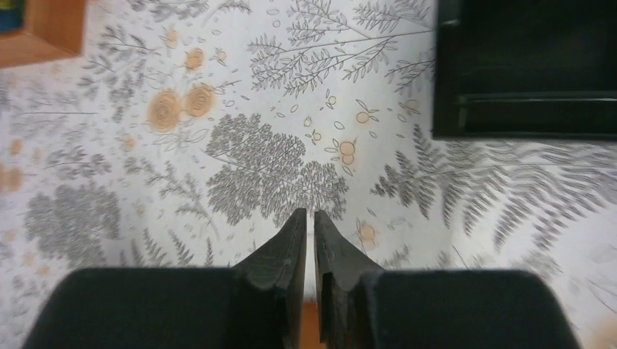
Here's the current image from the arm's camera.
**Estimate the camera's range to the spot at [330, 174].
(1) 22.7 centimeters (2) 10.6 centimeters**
(1) 22.7 centimeters

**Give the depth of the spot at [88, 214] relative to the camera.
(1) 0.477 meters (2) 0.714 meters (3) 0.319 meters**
(3) 0.319 meters

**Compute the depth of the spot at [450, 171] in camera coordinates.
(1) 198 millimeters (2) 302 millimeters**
(1) 198 millimeters

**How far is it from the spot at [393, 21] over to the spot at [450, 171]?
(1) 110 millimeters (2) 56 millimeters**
(1) 110 millimeters

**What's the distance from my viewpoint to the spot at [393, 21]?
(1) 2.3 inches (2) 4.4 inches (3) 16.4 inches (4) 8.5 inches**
(4) 8.5 inches

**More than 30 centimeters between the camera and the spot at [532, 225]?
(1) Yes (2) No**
(2) No

